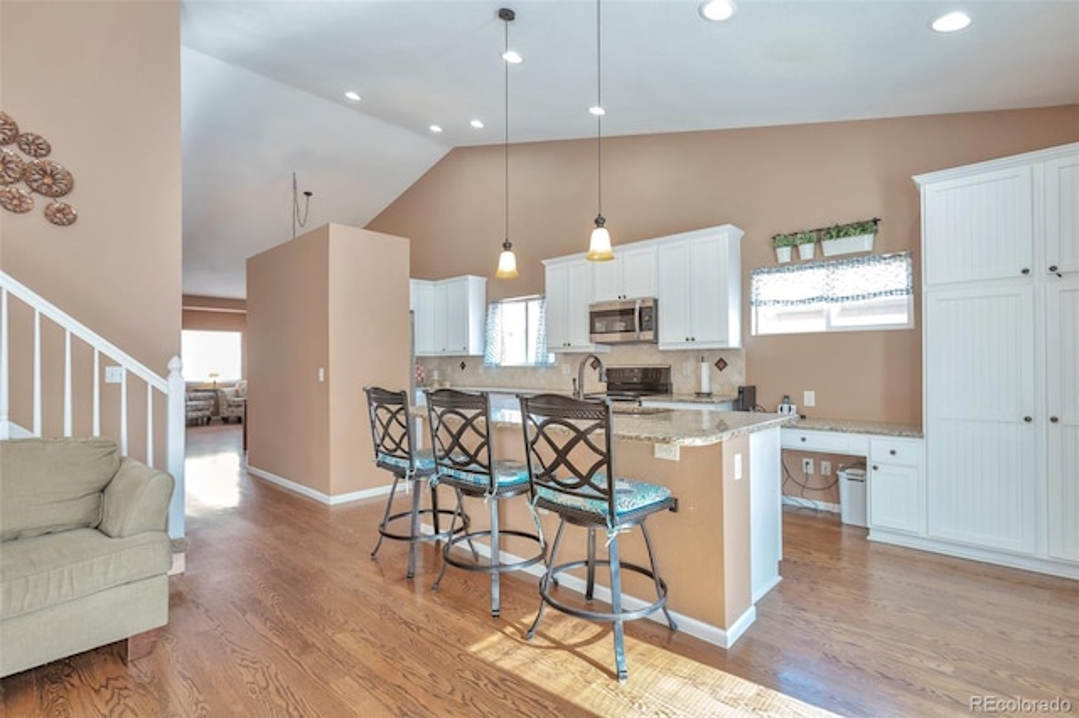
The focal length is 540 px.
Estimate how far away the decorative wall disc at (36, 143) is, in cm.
317.0
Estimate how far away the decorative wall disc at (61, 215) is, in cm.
323.6
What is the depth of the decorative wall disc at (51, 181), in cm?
320.1
